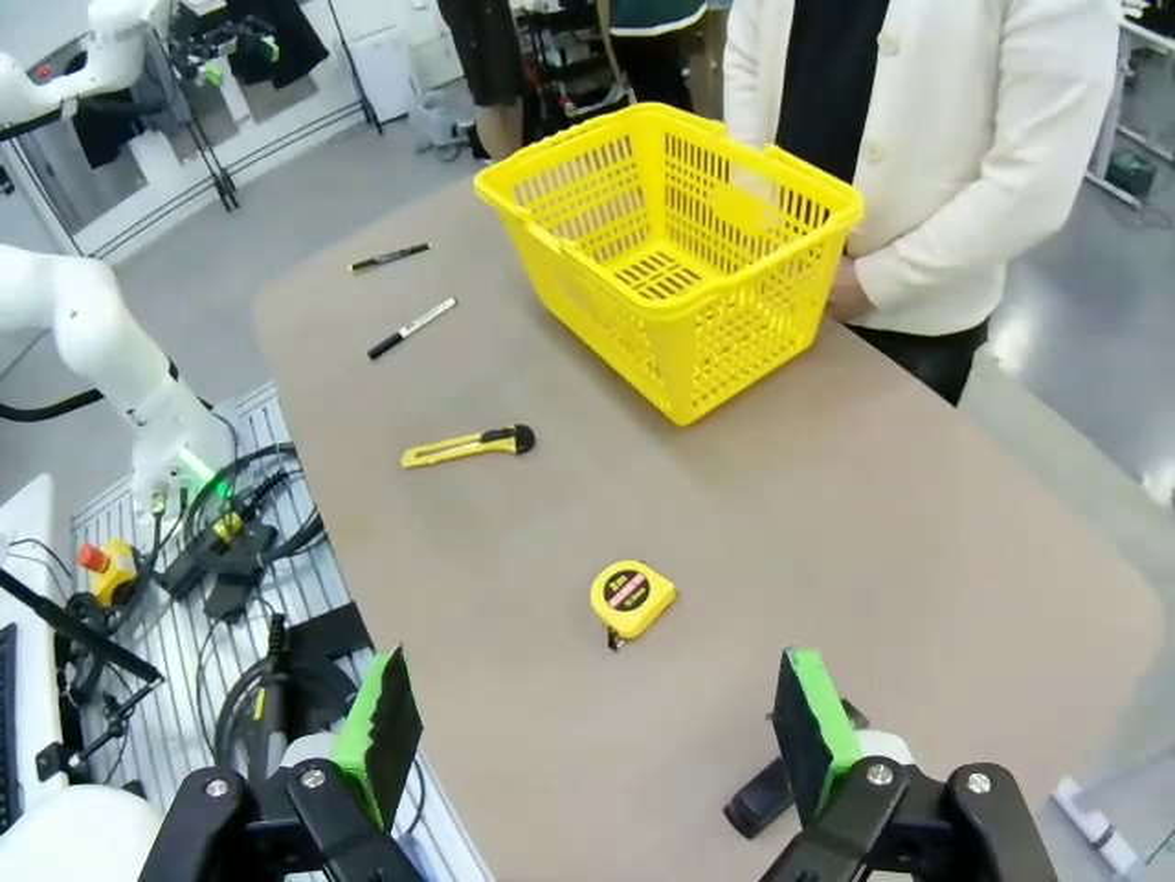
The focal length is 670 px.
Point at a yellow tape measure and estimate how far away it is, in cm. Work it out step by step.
Pixel: (632, 598)
Edge pixels: (598, 573), (651, 626)
Span in pixels = sqrt((651 - 598)^2 + (626 - 573)^2) = 75 px
True span: about 6.4 cm
Depth = focal length * true span / span in pixels = 670 * 6.4 / 75 = 57.2 cm
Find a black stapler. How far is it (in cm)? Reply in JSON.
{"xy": [759, 800], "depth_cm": 41.7}
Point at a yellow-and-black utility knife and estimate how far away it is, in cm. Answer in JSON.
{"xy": [465, 445], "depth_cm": 68.5}
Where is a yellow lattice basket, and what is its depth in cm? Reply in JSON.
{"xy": [671, 250], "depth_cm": 83.0}
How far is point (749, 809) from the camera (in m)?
0.414
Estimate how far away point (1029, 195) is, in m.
0.512
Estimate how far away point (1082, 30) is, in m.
0.367
